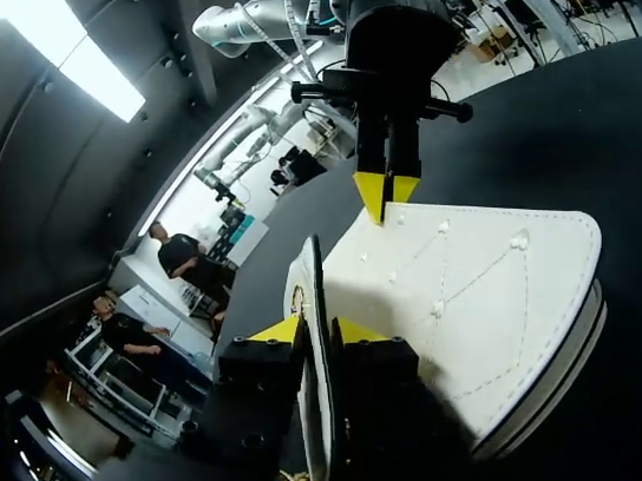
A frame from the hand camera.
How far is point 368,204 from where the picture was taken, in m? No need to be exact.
0.18 m
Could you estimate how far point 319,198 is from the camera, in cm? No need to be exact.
79 cm
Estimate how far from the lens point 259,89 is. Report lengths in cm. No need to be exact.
487 cm
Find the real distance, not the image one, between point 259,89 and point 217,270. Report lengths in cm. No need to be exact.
427 cm
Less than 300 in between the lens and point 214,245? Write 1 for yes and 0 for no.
1
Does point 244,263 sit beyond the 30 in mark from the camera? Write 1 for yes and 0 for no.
1
